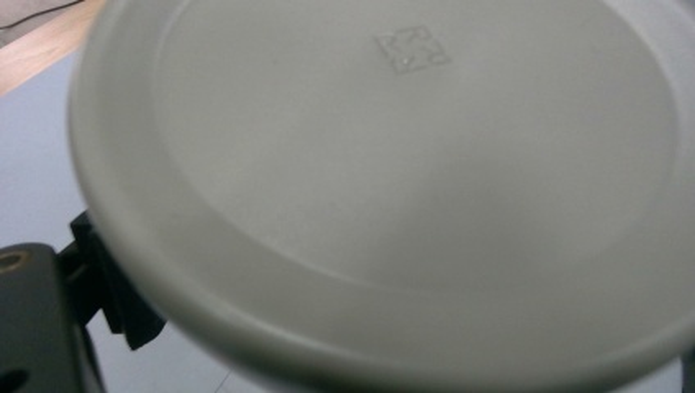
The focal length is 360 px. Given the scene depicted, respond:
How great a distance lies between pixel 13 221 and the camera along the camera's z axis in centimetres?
23.1

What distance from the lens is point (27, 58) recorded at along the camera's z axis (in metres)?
0.343

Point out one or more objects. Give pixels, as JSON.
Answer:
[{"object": "plate", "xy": [392, 189]}]

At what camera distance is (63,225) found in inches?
9.07

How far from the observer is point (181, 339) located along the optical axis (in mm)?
196

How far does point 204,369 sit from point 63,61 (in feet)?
1.010

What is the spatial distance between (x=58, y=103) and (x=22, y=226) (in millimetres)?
115

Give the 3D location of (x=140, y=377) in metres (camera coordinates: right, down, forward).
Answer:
(-0.110, 0.096, 0.186)

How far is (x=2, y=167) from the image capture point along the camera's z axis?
10.00 inches

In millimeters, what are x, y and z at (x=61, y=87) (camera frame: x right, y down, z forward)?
(-243, -93, 299)

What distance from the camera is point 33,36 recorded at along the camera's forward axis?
0.363 meters

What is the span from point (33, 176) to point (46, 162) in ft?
0.041

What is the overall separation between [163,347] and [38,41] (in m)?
0.361

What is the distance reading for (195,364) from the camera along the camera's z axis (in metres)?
0.189

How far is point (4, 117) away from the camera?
0.921 ft
